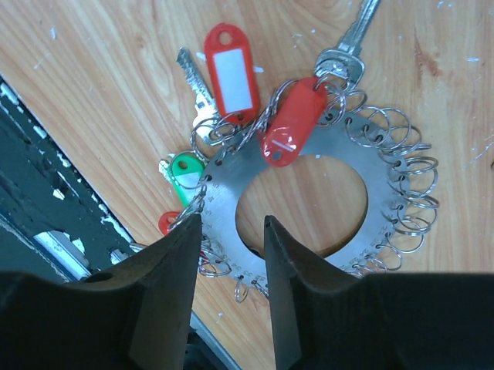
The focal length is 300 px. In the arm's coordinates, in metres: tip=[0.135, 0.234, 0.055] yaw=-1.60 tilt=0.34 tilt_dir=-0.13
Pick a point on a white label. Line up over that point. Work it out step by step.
White label: at (228, 62)
Spot straight below the gripper: (231, 186)
Gap right in the image ≈ 0.000 m
Gap up in the image ≈ 0.069 m
Image right, in the arm's axes = (cos(yaw), sin(yaw)) = (cos(-1.60), sin(-1.60)) = (-0.029, -1.000)
Image up, in the arm's axes = (-sin(yaw), cos(yaw)) = (1.000, -0.029)
Move = gap right · image right + gap up · image up = 0.000 · (-0.029, -1.000) + 0.069 · (1.000, -0.029) = (0.069, -0.002) m
New position = tip + move = (0.135, 0.234) + (0.069, -0.002) = (0.204, 0.232) m
Length of the move = √(0.069² + (-0.002)²) = 0.069 m
Lined up to begin with (within 0.02 m)? 0.069 ≥ 0.02, so no
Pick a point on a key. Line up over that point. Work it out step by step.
Key: at (342, 62)
Spot straight below the gripper: (231, 186)
Gap right in the image ≈ 0.057 m
Gap up in the image ≈ 0.070 m
Image right, in the arm's axes = (cos(yaw), sin(yaw)) = (cos(-1.60), sin(-1.60)) = (-0.029, -1.000)
Image up, in the arm's axes = (-sin(yaw), cos(yaw)) = (1.000, -0.029)
Move = gap right · image right + gap up · image up = 0.057 · (-0.029, -1.000) + 0.070 · (1.000, -0.029) = (0.068, -0.059) m
New position = tip + move = (0.135, 0.234) + (0.068, -0.059) = (0.203, 0.175) m
Length of the move = √(0.068² + (-0.059)²) = 0.090 m
Lined up to begin with (within 0.02 m)? 0.090 ≥ 0.02, so no
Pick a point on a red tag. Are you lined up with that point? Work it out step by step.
Red tag: at (292, 126)
Spot straight below the gripper: (231, 186)
Gap right in the image ≈ 0.032 m
Gap up in the image ≈ 0.040 m
Image right, in the arm's axes = (cos(yaw), sin(yaw)) = (cos(-1.60), sin(-1.60)) = (-0.029, -1.000)
Image up, in the arm's axes = (-sin(yaw), cos(yaw)) = (1.000, -0.029)
Move = gap right · image right + gap up · image up = 0.032 · (-0.029, -1.000) + 0.040 · (1.000, -0.029) = (0.039, -0.033) m
New position = tip + move = (0.135, 0.234) + (0.039, -0.033) = (0.174, 0.201) m
Length of the move = √(0.039² + (-0.033)²) = 0.051 m
Lined up (within 0.02 m)? 0.051 ≥ 0.02, so no
